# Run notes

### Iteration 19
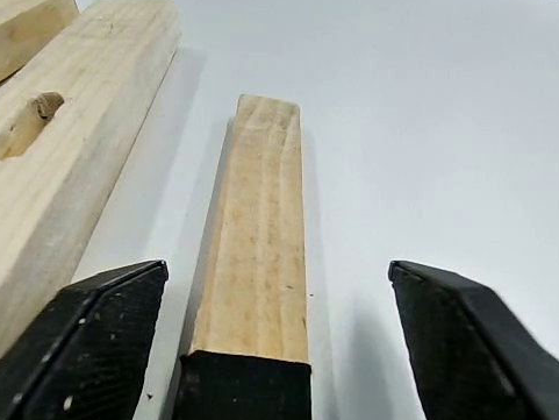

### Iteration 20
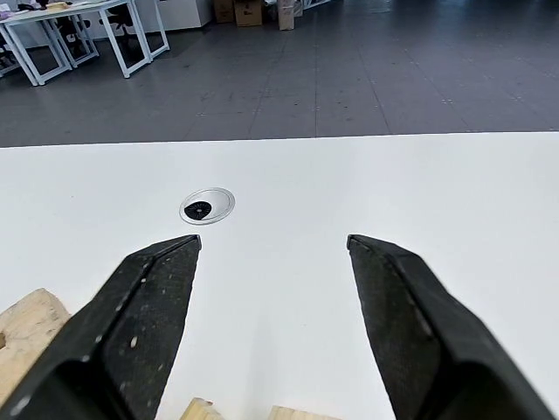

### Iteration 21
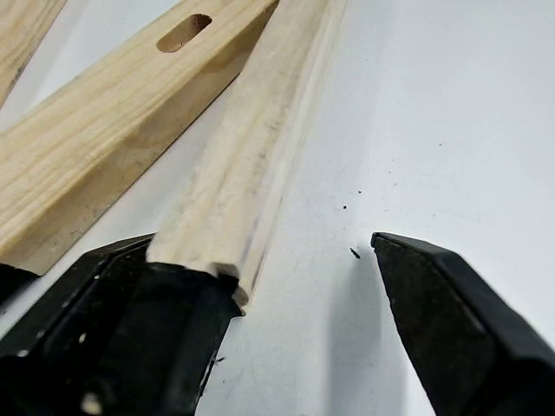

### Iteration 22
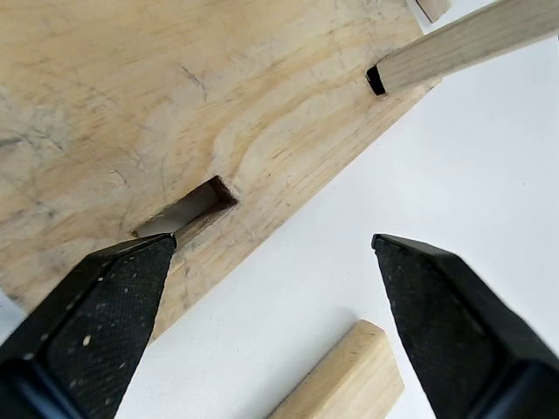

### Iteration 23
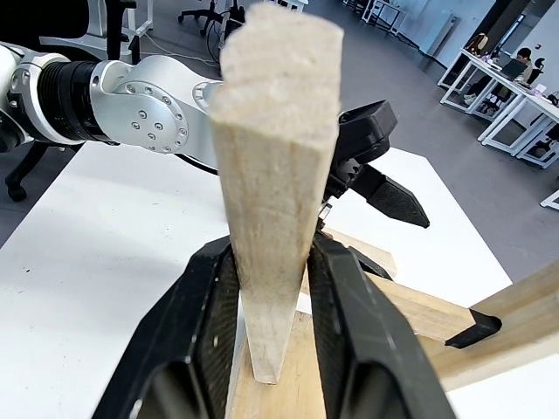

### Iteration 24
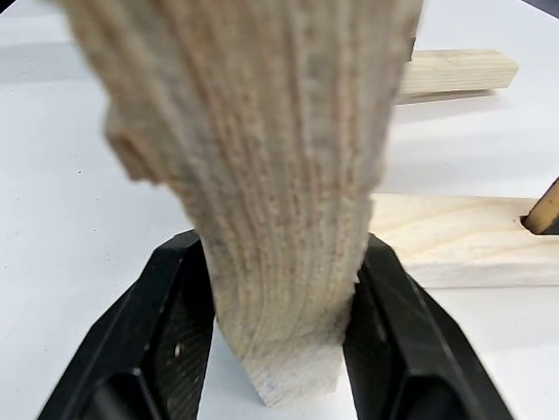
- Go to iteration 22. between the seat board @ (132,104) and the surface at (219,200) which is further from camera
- The surface at (219,200) is the more distant one.
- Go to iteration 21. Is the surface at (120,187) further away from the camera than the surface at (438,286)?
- yes
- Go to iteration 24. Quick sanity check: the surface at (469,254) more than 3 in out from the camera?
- yes
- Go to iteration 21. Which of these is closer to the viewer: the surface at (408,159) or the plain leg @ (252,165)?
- That's the plain leg @ (252,165).
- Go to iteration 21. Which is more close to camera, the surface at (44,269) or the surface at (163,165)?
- The surface at (44,269) is nearer the lens.
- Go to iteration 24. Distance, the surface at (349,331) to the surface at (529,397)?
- Approximately 3.7 in.
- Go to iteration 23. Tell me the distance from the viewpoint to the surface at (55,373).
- Maybe 7.6 in.
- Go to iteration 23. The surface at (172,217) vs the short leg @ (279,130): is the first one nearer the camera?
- no
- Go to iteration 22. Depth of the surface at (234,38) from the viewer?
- Depth: 4.6 in.
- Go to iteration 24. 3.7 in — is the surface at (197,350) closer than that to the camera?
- yes
